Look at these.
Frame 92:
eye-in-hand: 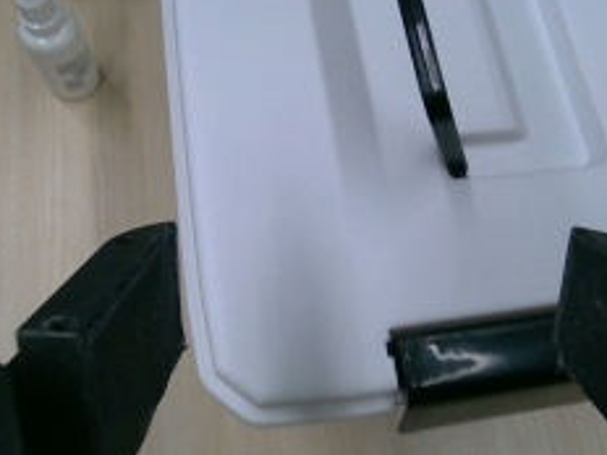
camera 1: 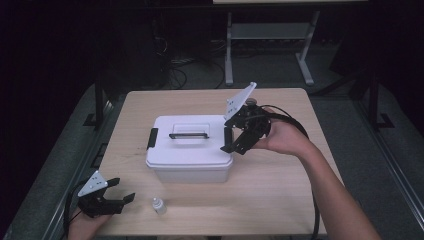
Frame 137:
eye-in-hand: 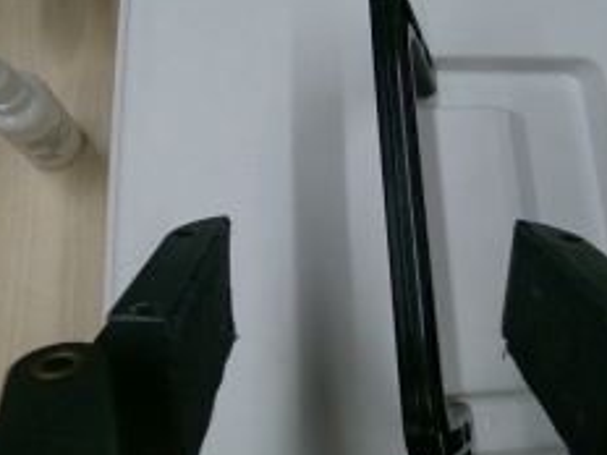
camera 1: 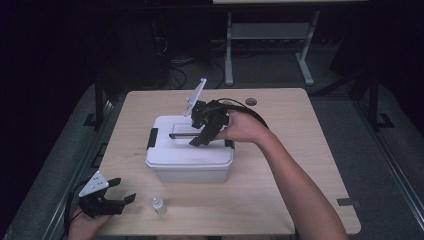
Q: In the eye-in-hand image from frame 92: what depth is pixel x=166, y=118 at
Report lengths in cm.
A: ~34.2 cm
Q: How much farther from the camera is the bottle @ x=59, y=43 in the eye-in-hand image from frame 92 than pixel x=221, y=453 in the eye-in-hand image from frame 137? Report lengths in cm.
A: 15.3 cm
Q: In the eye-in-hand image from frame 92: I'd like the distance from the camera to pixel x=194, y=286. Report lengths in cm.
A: ~17.0 cm
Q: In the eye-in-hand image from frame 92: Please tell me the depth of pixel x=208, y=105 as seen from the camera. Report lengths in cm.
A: ~18.3 cm
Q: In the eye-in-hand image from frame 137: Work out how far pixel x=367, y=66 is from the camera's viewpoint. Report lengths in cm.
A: ~16.4 cm
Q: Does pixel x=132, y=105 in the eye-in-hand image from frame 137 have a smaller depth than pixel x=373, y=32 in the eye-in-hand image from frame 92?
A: Yep
